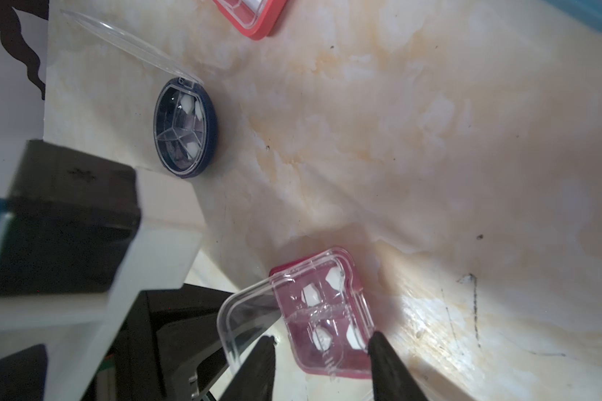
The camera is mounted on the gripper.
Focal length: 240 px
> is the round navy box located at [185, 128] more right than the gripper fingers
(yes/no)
No
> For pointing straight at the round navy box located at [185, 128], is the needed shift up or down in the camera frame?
Up
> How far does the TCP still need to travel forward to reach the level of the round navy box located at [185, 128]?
0.15 m
